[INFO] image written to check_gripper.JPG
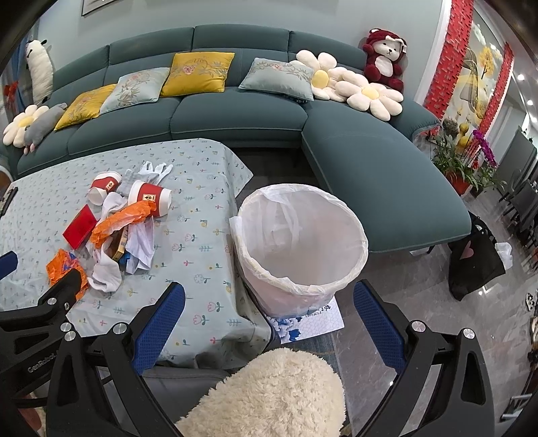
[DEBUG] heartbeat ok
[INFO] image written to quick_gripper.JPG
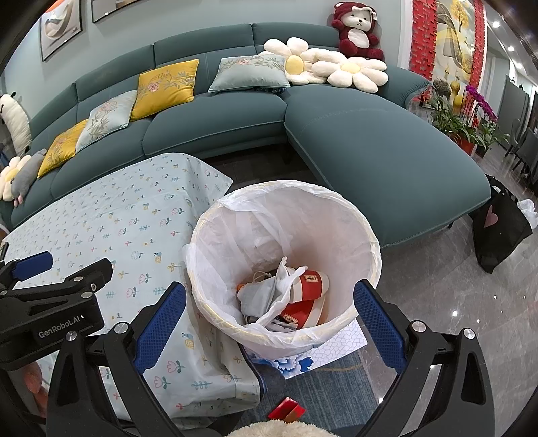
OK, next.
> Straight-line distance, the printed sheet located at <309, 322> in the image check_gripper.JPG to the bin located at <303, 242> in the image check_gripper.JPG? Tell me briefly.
Best guess: 21.8 centimeters.
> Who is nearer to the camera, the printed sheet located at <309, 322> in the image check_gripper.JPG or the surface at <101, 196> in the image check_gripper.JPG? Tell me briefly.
It looks like the surface at <101, 196> in the image check_gripper.JPG is nearer.
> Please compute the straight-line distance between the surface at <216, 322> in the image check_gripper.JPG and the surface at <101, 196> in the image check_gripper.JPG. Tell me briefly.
My estimate is 38.1 centimeters.
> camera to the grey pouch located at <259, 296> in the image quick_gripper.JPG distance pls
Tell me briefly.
About 34.6 centimeters.
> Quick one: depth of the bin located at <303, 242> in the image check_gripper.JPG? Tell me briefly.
About 53.9 centimeters from the camera.
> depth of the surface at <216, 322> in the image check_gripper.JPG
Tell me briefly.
Depth: 27.1 centimeters.
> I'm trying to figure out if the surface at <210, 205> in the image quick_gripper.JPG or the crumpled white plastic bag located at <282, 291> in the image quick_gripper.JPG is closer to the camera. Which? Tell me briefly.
The crumpled white plastic bag located at <282, 291> in the image quick_gripper.JPG, I think.
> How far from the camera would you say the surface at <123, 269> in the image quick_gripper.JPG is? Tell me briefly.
26.6 centimeters.
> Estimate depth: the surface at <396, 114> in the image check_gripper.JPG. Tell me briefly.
Estimated at 108.8 centimeters.
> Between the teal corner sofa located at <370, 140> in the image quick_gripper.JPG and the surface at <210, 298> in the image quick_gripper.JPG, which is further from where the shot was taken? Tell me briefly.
I'd go with the teal corner sofa located at <370, 140> in the image quick_gripper.JPG.
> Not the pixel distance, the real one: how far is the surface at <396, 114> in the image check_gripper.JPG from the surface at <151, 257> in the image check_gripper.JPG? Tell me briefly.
Roughly 155.3 centimeters in a straight line.
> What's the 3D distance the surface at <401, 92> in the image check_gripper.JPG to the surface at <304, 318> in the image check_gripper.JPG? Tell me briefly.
roughly 191.3 centimeters
